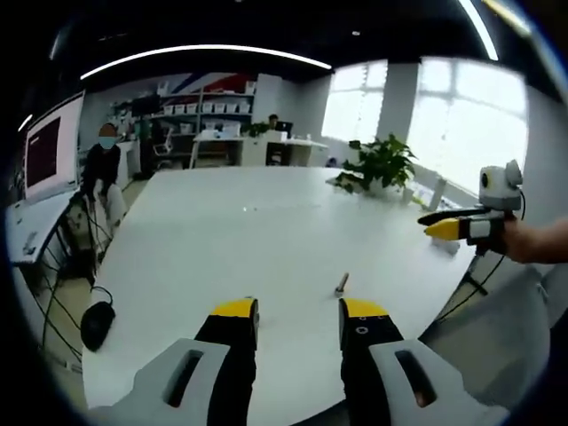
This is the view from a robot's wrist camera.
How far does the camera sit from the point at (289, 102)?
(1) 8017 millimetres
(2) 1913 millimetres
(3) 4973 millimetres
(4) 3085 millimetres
(3)
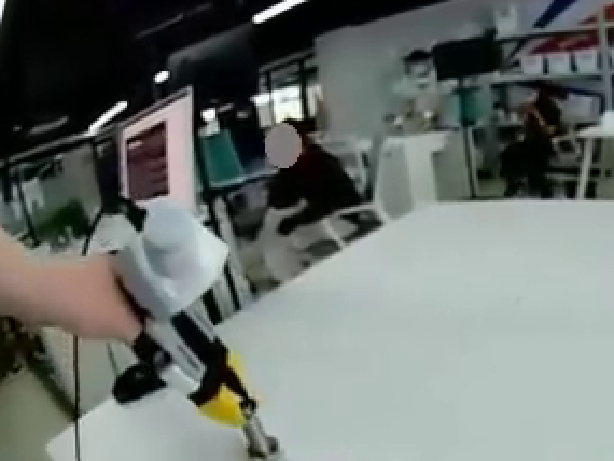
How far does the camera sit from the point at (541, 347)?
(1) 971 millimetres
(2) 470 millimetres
(2)
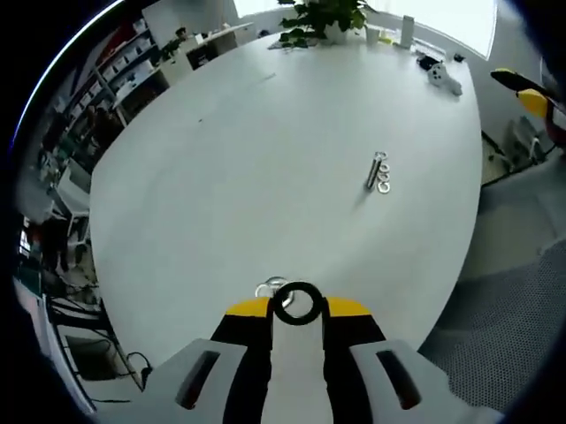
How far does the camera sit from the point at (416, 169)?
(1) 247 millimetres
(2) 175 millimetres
(1)
